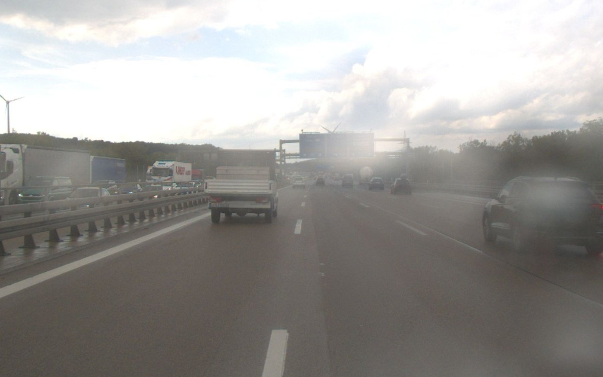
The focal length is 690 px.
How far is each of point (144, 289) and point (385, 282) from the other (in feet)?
10.9

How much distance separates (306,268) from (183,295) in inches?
119

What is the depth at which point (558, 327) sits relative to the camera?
7049 millimetres

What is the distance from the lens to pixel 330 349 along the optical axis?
6213 millimetres

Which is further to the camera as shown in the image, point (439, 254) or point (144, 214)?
point (144, 214)

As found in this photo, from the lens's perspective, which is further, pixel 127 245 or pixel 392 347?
pixel 127 245

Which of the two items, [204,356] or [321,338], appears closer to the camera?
[204,356]

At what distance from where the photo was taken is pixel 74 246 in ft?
46.7

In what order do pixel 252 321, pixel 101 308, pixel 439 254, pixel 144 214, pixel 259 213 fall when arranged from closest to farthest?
pixel 252 321 < pixel 101 308 < pixel 439 254 < pixel 259 213 < pixel 144 214

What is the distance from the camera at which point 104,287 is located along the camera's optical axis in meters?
9.49

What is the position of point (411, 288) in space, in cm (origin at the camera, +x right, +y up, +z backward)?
(152, -131, -949)

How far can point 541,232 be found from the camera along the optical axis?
511 inches

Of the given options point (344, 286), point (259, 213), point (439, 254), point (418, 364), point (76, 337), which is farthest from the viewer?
point (259, 213)

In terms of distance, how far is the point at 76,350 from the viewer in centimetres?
612

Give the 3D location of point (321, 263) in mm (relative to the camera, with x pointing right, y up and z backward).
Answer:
(355, -1268, -12295)

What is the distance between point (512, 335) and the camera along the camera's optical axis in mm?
6723

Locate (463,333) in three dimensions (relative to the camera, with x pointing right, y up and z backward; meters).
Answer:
(1.62, -1.39, -6.91)

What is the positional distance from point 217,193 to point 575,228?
34.7ft

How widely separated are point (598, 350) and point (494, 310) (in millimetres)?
1961

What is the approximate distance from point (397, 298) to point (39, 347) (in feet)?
14.1

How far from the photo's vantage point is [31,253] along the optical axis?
12833 millimetres

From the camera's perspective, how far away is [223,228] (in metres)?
20.2

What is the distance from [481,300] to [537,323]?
1.44 metres
